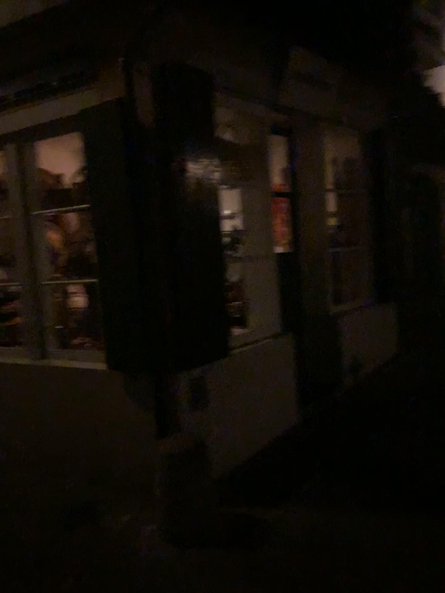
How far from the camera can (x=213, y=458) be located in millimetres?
3111

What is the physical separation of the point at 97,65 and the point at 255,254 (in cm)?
188

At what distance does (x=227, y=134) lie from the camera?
386cm

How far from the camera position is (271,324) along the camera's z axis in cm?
414

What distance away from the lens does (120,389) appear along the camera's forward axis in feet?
10.2

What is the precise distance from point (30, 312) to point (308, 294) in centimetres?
238

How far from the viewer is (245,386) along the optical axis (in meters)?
3.63

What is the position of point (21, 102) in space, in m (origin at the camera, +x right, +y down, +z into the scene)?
(-1.26, -1.18, 3.11)

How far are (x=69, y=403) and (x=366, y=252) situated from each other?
3.10 m

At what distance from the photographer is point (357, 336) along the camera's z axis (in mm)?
4578

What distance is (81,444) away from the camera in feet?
10.3

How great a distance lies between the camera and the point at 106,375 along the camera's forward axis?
3.17 meters

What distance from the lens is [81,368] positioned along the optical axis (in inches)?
126

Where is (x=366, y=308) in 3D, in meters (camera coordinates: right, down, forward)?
(1.39, 0.17, 4.75)

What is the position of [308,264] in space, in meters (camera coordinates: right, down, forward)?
(0.79, -0.24, 4.51)
